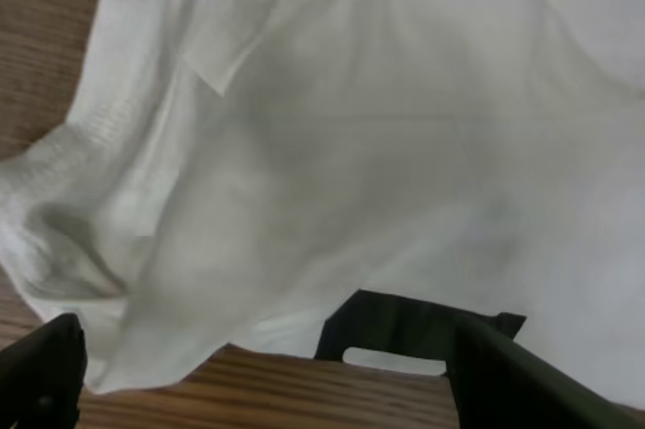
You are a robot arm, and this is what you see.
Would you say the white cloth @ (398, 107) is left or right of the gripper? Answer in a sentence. For alignment with the white cloth, the direction of travel is right.
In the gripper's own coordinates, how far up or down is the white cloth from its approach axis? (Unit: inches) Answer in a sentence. In the end effector frame, the vertical misalignment between the approach axis and the white cloth is 0.8 inches up.
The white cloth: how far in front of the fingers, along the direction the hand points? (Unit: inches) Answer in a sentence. The approach depth from the fingertips to the white cloth is about 3.6 inches.
